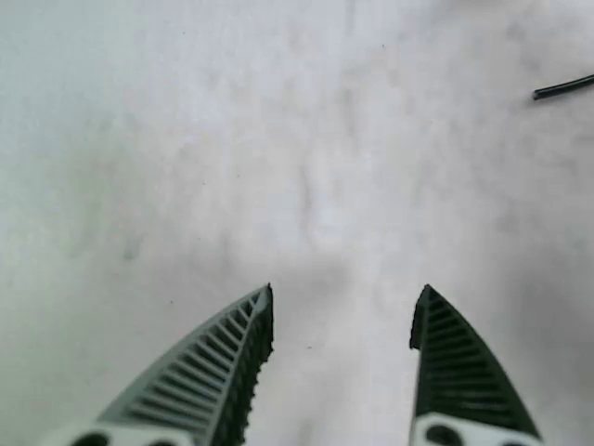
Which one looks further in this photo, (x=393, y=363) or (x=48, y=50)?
(x=48, y=50)

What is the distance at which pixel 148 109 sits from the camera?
0.185 metres

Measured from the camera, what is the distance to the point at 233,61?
182 millimetres

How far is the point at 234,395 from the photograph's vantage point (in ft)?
0.283

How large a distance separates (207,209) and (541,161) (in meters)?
0.128

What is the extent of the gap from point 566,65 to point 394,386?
134 mm

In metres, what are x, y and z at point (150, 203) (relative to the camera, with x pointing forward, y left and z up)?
(0.177, 0.062, 0.008)

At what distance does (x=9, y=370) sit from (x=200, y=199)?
10.6 centimetres

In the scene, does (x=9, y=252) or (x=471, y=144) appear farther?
(x=9, y=252)

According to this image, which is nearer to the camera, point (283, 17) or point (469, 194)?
point (469, 194)

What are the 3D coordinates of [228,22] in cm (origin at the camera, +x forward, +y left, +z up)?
(18.6, 3.0, 8.8)

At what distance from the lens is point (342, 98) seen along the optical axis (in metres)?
0.171

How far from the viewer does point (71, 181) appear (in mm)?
184

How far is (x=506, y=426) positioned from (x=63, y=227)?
0.177 m

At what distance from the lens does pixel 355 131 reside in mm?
168

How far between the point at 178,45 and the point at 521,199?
0.155m

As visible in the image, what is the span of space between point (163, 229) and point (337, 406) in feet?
0.318

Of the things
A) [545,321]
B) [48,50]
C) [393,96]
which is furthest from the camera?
[48,50]

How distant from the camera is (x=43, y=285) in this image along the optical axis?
0.178m

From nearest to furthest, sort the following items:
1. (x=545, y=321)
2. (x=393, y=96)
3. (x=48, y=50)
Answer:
(x=545, y=321), (x=393, y=96), (x=48, y=50)

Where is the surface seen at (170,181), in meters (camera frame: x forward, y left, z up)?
(0.177, 0.053, 0.017)

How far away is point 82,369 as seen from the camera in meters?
0.169

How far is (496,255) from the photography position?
15.1 cm
